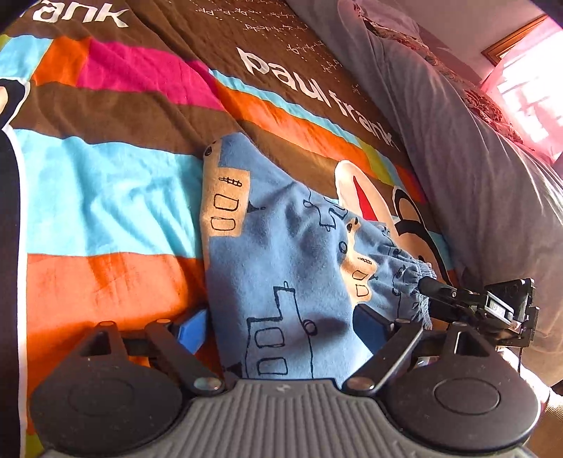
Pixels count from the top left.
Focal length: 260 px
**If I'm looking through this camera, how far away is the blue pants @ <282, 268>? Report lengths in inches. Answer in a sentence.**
The depth of the blue pants @ <282, 268> is 5.9 inches.

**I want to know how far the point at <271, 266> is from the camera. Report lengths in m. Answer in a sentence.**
From where the picture was taken, the point at <271, 266> is about 0.151 meters away.

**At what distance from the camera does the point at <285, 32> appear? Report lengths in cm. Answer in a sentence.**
From where the picture was taken, the point at <285, 32> is about 46.8 centimeters away.

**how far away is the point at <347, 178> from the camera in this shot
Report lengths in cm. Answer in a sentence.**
From where the picture was taken, the point at <347, 178> is about 32.1 centimeters away.

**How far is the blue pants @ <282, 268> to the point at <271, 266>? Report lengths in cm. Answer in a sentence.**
The direct distance between the blue pants @ <282, 268> and the point at <271, 266> works out to 0.6 centimeters.

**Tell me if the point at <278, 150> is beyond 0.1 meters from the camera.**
yes

